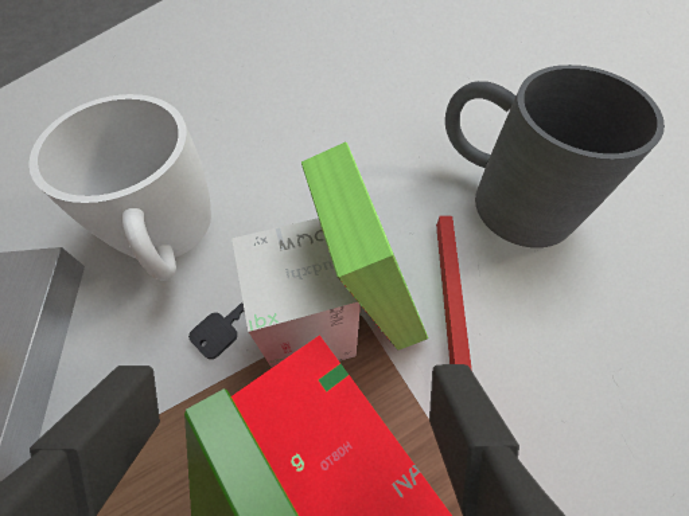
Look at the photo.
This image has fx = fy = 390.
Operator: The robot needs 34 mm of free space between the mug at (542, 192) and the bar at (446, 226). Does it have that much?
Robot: No
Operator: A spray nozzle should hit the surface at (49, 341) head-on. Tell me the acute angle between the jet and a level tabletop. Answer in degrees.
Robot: 0 deg
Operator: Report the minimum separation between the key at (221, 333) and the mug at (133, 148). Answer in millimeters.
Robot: 30 mm
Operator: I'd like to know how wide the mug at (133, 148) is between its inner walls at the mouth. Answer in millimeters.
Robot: 72 mm
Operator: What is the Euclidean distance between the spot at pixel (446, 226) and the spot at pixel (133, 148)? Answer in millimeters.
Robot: 211 mm
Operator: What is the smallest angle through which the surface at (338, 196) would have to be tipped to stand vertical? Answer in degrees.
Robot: 73 deg
